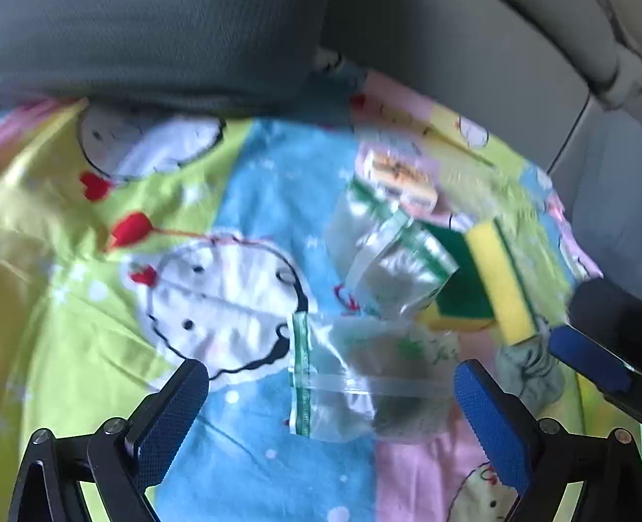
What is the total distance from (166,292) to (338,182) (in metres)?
0.178

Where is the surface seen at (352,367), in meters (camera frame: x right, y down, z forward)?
(0.014, 0.046, 0.127)

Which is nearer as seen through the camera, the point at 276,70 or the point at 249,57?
the point at 249,57

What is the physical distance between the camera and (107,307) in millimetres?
139

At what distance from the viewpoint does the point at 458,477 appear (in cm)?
14.3

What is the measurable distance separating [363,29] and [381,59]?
5.7cm

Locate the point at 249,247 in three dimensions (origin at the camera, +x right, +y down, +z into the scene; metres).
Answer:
(-0.047, -0.009, 0.197)

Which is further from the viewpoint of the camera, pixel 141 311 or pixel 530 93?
pixel 530 93

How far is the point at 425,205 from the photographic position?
278mm

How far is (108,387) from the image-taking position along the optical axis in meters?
0.118

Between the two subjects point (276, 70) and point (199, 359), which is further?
point (276, 70)

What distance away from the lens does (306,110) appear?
342 millimetres

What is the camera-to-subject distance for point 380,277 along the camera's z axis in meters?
0.137

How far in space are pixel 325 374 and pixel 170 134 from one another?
0.261 m

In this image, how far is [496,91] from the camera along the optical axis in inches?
16.21

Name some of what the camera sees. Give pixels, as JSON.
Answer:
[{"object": "thin cotton sheet", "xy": [63, 258]}]

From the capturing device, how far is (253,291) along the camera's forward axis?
0.589 feet

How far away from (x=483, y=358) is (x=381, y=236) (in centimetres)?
15.0
